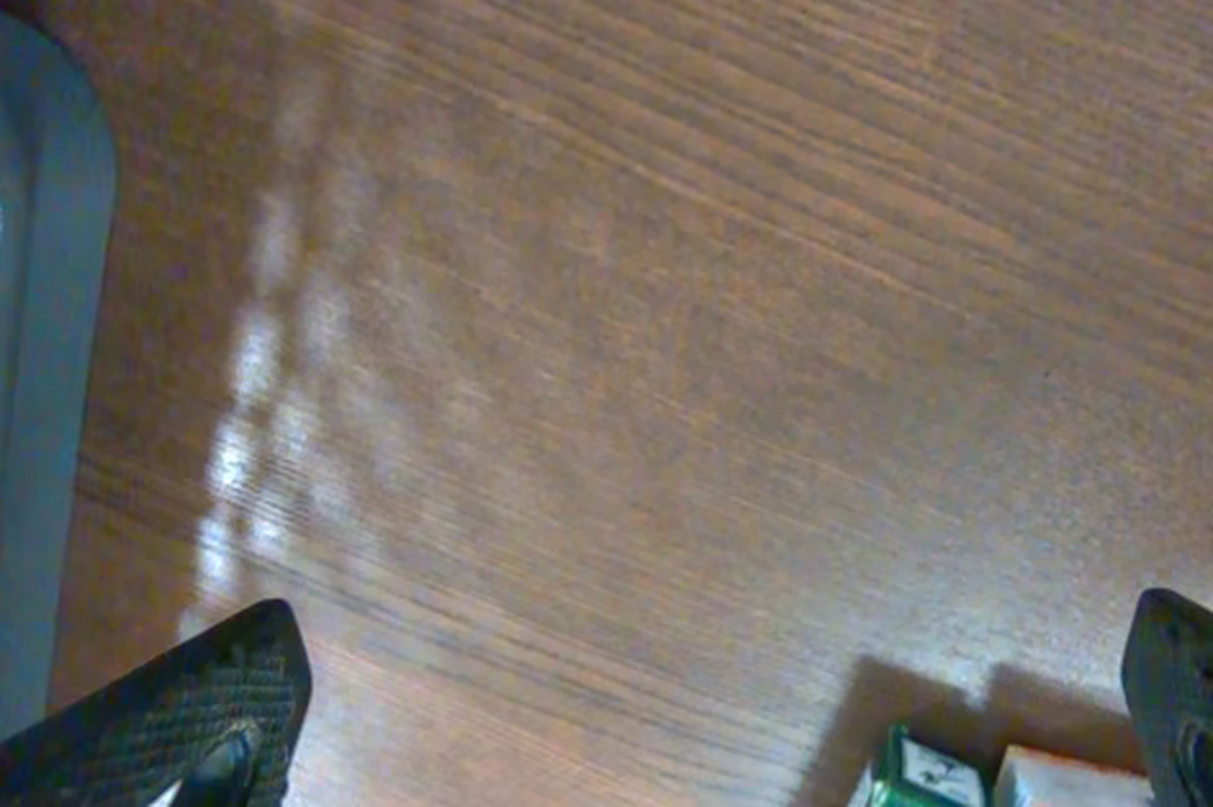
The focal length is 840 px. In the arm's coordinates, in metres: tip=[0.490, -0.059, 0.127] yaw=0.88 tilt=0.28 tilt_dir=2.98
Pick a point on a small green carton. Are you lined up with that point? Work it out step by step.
Small green carton: pixel (900, 767)
Spot straight below the gripper: (788, 368)
Offset right in the image ≈ 0.034 m
Offset up in the image ≈ -0.107 m
Image right, in the arm's axes = (cos(yaw), sin(yaw)) = (cos(0.88), sin(0.88)) = (0.637, 0.771)
Image up, in the arm's axes = (-sin(yaw), cos(yaw)) = (-0.771, 0.637)
Move = offset right × image right + offset up × image up = 0.034 × (0.637, 0.771) + (-0.107) × (-0.771, 0.637) = (0.104, -0.042) m
Goal = tip + move = (0.490, -0.059) + (0.104, -0.042) = (0.594, -0.101) m
Length of the move = √(0.104² + (-0.042)²) = 0.112 m
Lined up (within 0.02 m)? 0.112 ≥ 0.02, so no
